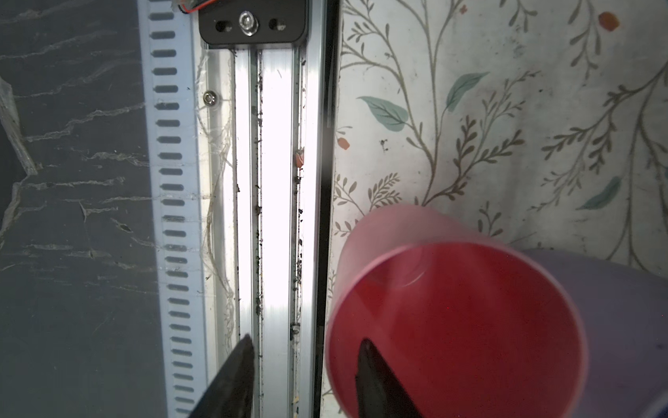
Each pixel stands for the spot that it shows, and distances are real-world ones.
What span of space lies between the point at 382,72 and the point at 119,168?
0.202 metres

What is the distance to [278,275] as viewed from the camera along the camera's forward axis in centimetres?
20.0

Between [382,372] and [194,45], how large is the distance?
0.669 ft

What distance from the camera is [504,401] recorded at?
10.8 centimetres

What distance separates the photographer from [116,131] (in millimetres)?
182

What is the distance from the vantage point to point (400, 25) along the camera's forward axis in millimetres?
164

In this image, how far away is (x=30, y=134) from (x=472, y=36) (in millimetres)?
325

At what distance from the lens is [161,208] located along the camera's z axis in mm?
192

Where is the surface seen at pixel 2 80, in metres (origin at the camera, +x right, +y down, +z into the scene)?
(-0.257, -0.093, 0.178)

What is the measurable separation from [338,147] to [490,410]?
0.467 ft

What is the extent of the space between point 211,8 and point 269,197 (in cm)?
11.8

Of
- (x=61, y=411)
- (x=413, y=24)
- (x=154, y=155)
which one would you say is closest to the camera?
(x=413, y=24)

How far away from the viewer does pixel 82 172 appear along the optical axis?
189 mm

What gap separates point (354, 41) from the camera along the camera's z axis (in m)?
0.167

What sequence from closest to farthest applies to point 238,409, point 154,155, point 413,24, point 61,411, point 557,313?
point 238,409 < point 557,313 < point 413,24 < point 154,155 < point 61,411

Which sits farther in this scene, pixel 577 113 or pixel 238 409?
pixel 577 113

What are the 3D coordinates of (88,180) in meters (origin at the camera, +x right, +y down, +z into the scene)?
(-0.194, -0.021, 0.190)

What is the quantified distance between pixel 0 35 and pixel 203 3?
16.9 centimetres

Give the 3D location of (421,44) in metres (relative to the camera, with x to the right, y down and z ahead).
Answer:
(0.052, -0.094, 0.166)

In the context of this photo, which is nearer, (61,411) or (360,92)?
(360,92)

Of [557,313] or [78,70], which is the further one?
[78,70]

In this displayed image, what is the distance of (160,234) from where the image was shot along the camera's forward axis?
0.196 meters

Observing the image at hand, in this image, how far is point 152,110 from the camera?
178 mm
